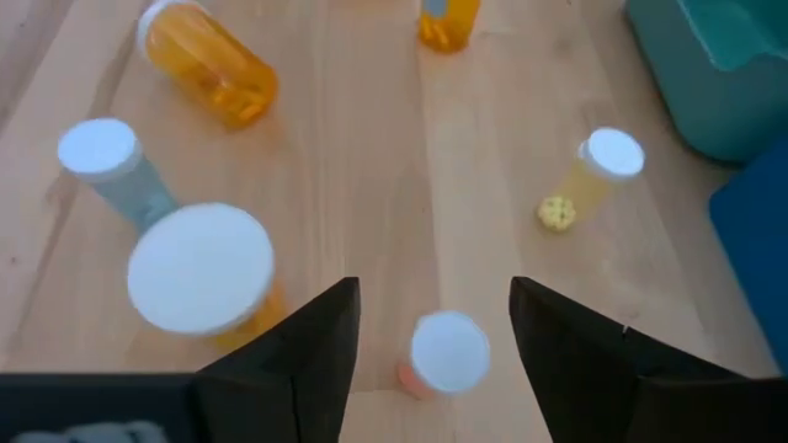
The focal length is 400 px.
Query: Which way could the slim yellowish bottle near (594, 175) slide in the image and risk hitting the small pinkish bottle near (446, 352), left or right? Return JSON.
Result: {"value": "left"}
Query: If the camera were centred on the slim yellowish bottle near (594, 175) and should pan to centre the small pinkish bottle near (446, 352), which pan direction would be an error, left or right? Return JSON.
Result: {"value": "right"}
